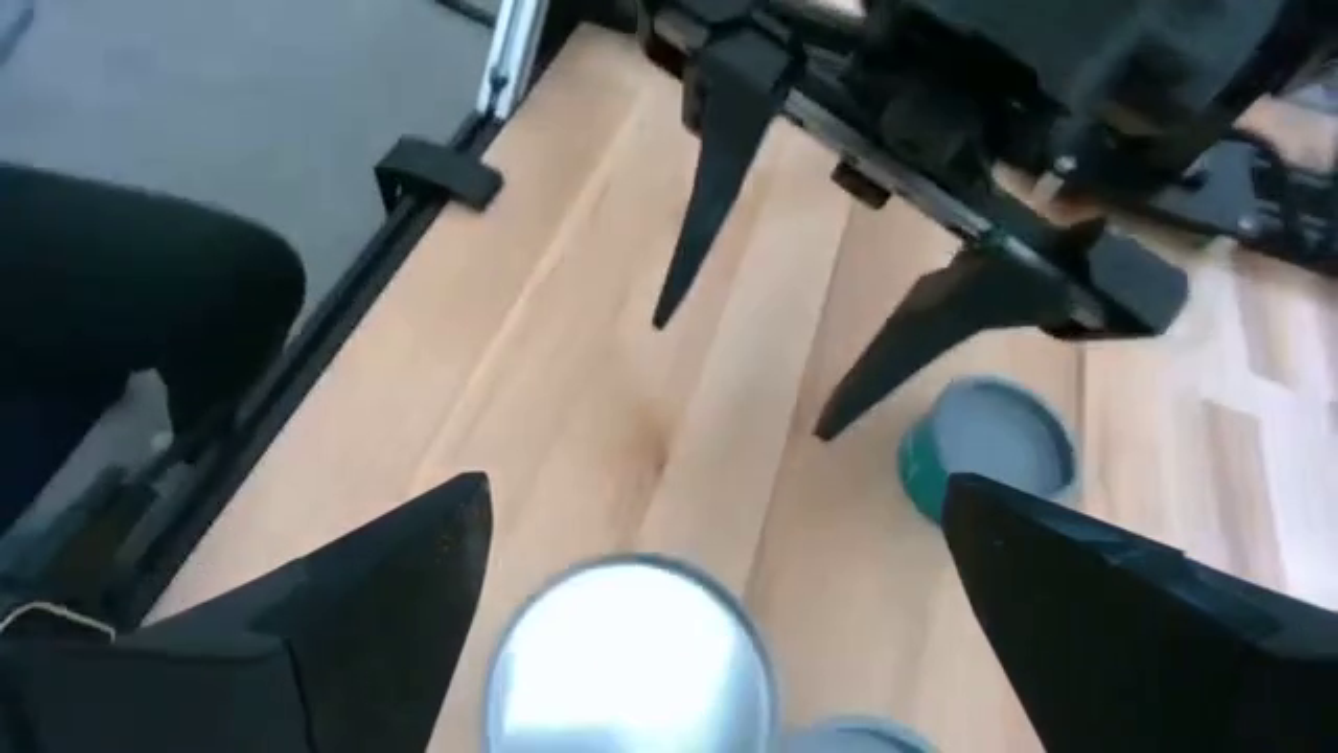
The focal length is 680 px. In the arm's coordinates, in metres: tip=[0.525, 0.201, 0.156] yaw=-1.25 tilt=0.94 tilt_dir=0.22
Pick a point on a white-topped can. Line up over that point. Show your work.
White-topped can: pixel (628, 653)
Going straight down, the gripper lands at: (671, 599)
Offset right in the picture ≈ -0.010 m
Offset up in the picture ≈ -0.012 m
Picture right, in the arm's axes = (cos(yaw), sin(yaw)) = (cos(-1.25), sin(-1.25)) = (0.315, -0.949)
Picture up, in the arm's axes = (-sin(yaw), cos(yaw)) = (0.949, 0.315)
Move = offset right × picture right + offset up × picture up = -0.010 × (0.315, -0.949) + (-0.012) × (0.949, 0.315) = (-0.015, 0.006) m
New position = tip + move = (0.525, 0.201) + (-0.015, 0.006) = (0.510, 0.207) m
Length of the move = √((-0.015)² + 0.006²) = 0.016 m
Lined up to begin with (within 0.02 m)? 0.016 < 0.02, so yes
